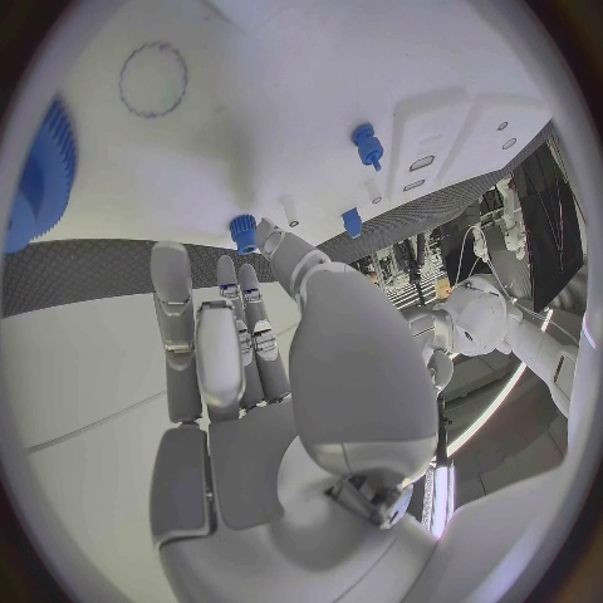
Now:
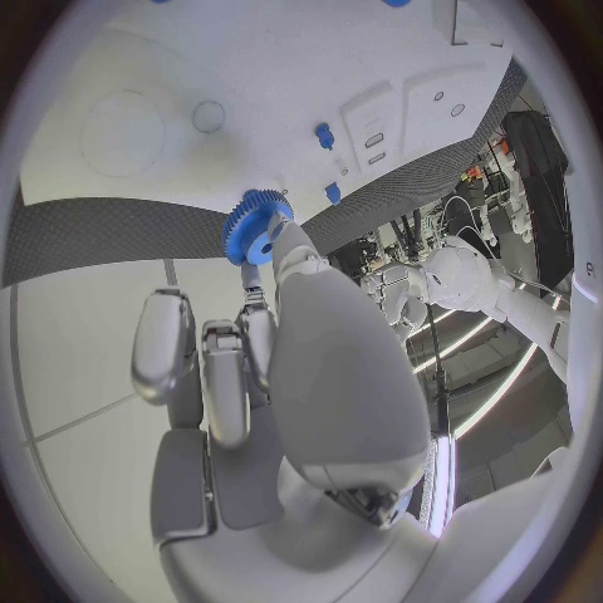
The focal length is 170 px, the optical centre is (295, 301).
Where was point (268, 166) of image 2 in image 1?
[274, 182]
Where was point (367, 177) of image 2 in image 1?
[393, 204]
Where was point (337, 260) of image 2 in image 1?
hidden
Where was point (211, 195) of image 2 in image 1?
[184, 223]
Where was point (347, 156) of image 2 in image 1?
[381, 177]
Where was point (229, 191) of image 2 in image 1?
[212, 218]
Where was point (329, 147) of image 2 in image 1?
[375, 164]
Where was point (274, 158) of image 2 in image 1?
[286, 171]
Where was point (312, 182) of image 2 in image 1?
[329, 208]
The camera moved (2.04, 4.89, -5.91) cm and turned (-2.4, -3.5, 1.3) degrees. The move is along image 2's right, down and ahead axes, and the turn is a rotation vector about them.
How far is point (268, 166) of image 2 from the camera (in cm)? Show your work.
In image 1: (274, 182)
Lens distortion: too large to triangulate
Depth ≈ 16.1 cm
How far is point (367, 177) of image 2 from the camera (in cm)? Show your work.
In image 1: (393, 204)
Lens distortion: too large to triangulate
Depth ≈ 24.0 cm
